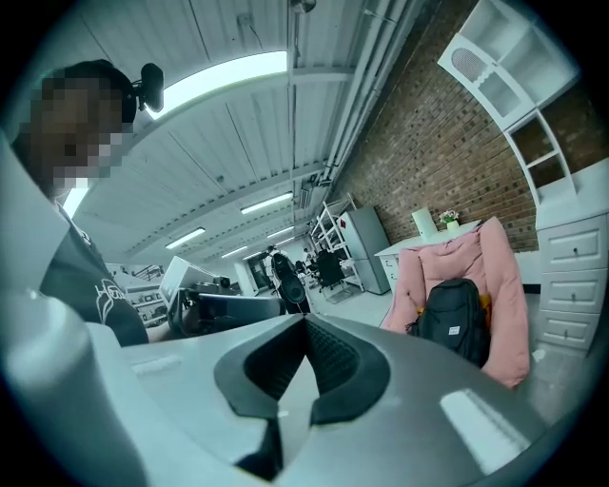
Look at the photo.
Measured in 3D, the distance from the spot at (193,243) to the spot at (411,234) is 541 cm.
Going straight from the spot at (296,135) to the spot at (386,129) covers 133 cm.
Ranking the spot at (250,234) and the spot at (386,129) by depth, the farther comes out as the spot at (250,234).
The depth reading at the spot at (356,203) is 286 cm.
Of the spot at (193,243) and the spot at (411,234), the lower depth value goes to the spot at (411,234).
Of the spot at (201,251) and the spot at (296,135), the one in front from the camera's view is the spot at (296,135).
